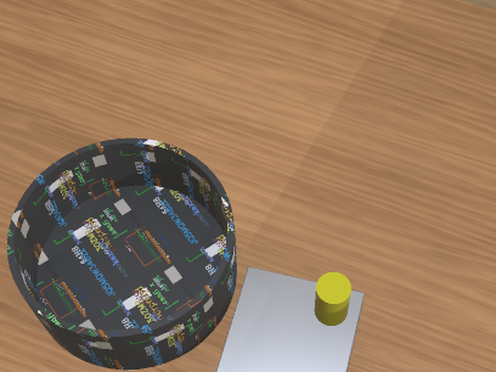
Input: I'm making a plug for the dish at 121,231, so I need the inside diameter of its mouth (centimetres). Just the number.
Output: 11
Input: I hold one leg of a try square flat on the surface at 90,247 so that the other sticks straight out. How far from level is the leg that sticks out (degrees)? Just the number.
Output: 90
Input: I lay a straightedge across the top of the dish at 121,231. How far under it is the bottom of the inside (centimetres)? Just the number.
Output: 4
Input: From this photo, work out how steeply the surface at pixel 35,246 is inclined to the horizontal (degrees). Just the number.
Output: 88
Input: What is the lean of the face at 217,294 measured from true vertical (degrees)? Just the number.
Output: 0
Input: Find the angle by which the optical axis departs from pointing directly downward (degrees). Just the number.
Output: 32
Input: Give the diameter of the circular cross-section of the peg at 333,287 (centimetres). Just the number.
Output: 2
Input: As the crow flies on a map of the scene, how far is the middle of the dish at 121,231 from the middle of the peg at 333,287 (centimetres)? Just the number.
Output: 11
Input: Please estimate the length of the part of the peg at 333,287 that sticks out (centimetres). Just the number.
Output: 3
